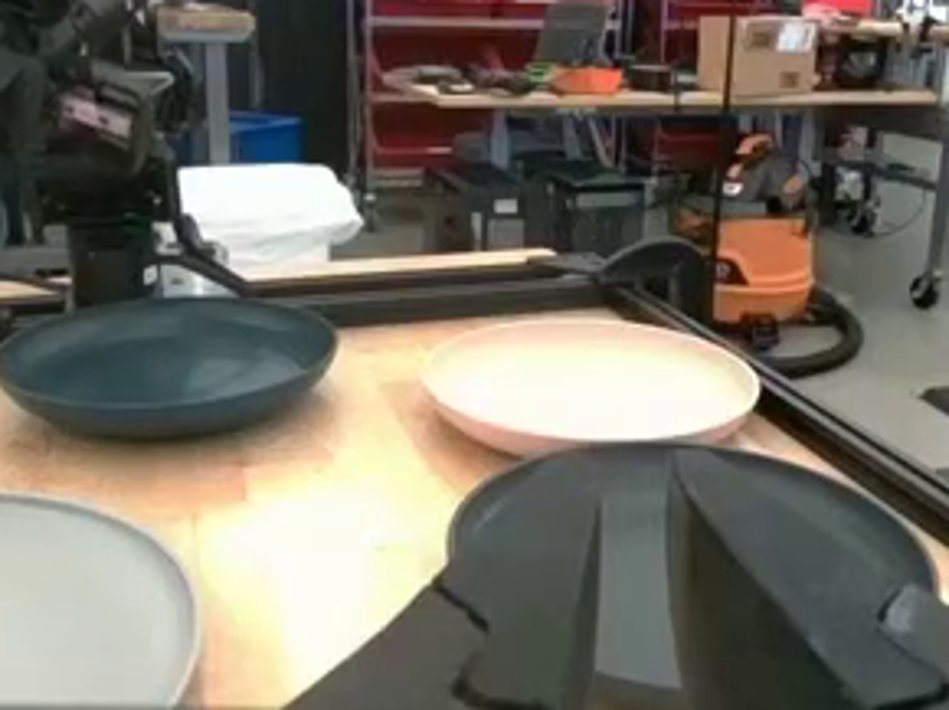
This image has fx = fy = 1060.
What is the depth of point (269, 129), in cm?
363.6
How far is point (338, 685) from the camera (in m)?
0.060
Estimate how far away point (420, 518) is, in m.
0.490
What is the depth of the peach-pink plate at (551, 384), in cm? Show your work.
True span ≈ 18.8 cm
Opposite edges: (431, 394), (750, 370)
Span in pixels = √((750 - 431)² + (394 - 370)²) = 320 px
Depth = focal length × true span / span in pixels = 1060 × 18.8 / 320 = 62.3 cm
